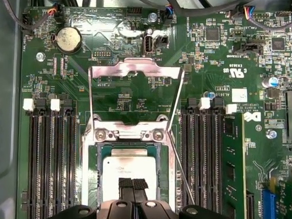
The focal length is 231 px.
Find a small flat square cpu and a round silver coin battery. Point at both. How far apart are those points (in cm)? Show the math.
Small flat square cpu: pixel (129, 166), depth ≈ 18.1 cm
Round silver coin battery: pixel (69, 39), depth ≈ 18.9 cm
Difference in the image plane ≈ 11.3 cm
Depth difference = 18.9 - 18.1 = 0.8 cm
Total distance = sqrt(difference in the image plane^2 + depth difference^2) = sqrt(11.3^2 + 0.8^2) = 11.3 cm
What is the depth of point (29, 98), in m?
0.174
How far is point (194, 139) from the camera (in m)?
0.189
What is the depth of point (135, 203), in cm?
11.7
